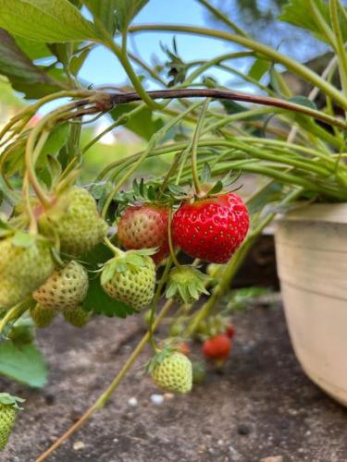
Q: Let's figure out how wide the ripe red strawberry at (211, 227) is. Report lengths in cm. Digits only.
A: 3.3
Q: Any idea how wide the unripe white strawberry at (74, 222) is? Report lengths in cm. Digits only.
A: 2.3
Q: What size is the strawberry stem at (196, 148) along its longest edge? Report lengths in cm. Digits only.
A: 4.1
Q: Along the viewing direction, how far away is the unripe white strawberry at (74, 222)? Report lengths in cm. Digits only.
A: 33.8
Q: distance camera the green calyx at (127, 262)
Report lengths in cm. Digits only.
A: 37.6
